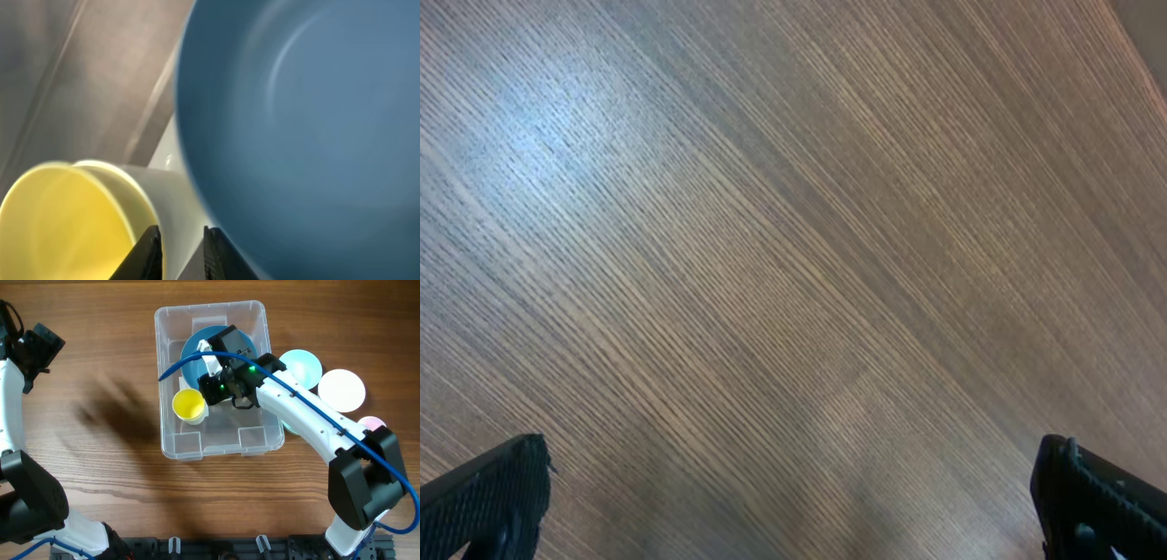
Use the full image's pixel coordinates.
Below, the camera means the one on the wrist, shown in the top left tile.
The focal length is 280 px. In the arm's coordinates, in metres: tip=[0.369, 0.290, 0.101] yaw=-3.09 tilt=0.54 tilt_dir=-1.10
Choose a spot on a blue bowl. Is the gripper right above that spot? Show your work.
Blue bowl: pixel (334, 109)
Going straight down, the gripper lands at: (213, 210)
Gap right in the picture ≈ 0.066 m
Gap up in the picture ≈ 0.055 m
Picture right, in the arm's axes = (cos(yaw), sin(yaw)) = (cos(-3.09), sin(-3.09)) = (-0.999, -0.052)
Picture up, in the arm's axes = (-sin(yaw), cos(yaw)) = (0.052, -0.999)
Move = gap right · picture right + gap up · picture up = 0.066 · (-0.999, -0.052) + 0.055 · (0.052, -0.999) = (-0.063, -0.058) m
Target = tip + move = (0.369, 0.290) + (-0.063, -0.058) = (0.306, 0.232) m
Length of the move = √((-0.063)² + (-0.058)²) = 0.086 m
Lined up (within 0.02 m)? 0.086 ≥ 0.02, so no
